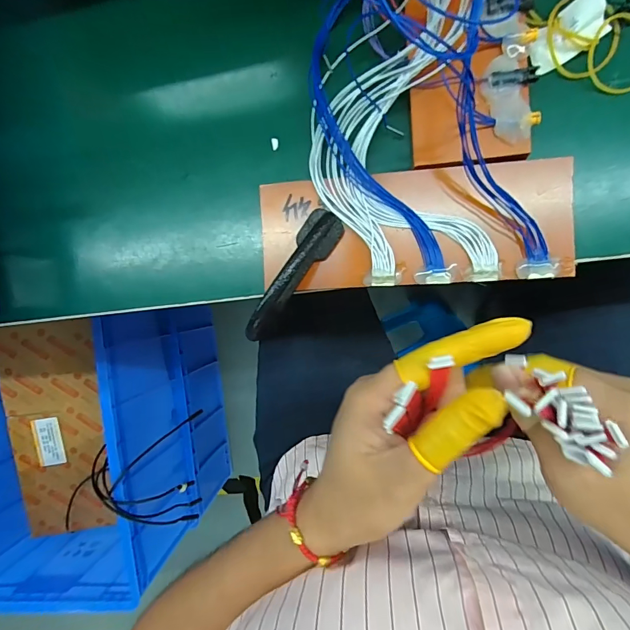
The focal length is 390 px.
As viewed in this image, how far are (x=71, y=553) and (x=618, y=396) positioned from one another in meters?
0.934

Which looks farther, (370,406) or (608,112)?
(608,112)

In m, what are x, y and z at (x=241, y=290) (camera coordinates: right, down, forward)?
(-0.054, -0.018, 0.288)

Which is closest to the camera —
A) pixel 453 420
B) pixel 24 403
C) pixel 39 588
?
pixel 453 420

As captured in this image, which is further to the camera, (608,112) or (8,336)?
(8,336)

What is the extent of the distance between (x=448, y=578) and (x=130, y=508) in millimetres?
593

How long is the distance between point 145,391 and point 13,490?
1.319 feet

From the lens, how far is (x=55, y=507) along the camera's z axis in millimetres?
814

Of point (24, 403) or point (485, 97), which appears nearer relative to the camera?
point (485, 97)

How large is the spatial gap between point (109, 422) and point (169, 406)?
186mm

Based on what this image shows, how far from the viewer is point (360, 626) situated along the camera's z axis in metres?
0.196

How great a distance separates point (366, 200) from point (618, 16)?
184mm

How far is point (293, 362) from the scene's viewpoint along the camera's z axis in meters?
0.466

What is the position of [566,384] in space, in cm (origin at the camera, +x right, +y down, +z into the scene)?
(14.0, 3.9, 22.0)

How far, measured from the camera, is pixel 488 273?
0.810 ft

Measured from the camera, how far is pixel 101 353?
2.015 feet

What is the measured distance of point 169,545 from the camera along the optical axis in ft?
2.341

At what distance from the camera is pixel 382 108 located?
25.0 cm

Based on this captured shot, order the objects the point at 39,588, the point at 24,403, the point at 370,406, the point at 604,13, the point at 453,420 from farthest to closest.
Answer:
the point at 24,403
the point at 39,588
the point at 604,13
the point at 370,406
the point at 453,420

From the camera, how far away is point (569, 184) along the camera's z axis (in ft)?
0.792

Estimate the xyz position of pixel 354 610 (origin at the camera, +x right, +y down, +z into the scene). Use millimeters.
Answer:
(20, 153, 204)

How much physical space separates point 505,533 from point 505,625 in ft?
0.379

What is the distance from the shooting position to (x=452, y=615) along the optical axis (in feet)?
0.659
